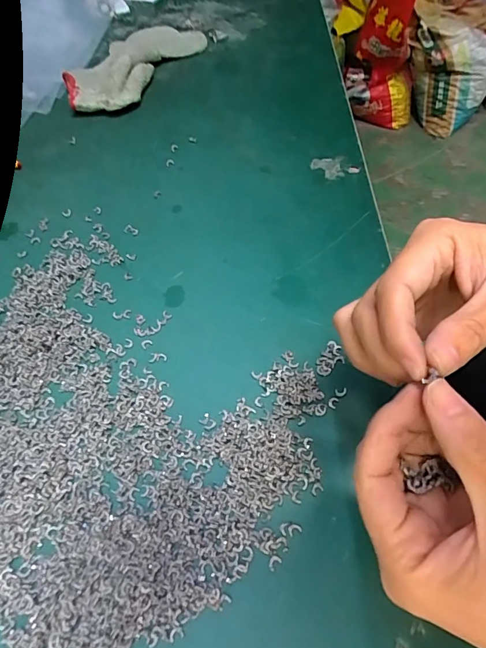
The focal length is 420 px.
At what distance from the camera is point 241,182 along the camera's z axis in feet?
1.34

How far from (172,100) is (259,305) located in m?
0.31

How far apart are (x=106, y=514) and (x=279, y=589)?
0.352 ft

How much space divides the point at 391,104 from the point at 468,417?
6.077 ft

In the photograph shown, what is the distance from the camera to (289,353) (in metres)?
0.30

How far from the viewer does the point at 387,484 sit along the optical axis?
162mm

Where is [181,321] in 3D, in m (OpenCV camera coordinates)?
(-0.047, -0.002, 0.325)

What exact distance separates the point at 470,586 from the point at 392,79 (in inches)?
73.41

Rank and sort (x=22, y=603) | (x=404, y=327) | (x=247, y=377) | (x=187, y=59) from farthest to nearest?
(x=187, y=59), (x=247, y=377), (x=22, y=603), (x=404, y=327)

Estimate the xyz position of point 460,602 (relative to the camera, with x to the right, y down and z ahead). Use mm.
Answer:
(71, 91, 138)

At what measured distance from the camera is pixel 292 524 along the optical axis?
248mm

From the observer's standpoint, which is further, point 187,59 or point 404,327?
point 187,59

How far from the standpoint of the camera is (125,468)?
0.27 meters

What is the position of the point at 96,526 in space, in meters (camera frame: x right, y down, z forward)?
(-0.085, 0.117, 0.245)

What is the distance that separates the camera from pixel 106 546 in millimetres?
239

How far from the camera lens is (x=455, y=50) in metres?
1.54

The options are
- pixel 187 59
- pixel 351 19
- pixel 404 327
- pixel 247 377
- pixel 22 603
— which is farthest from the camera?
pixel 351 19

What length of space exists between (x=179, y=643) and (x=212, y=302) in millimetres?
216

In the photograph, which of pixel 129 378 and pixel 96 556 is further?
pixel 129 378

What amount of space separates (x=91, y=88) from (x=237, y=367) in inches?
14.66

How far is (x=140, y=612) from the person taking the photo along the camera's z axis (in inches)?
8.76

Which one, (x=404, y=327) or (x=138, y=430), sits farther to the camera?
(x=138, y=430)

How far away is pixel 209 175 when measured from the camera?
416 mm
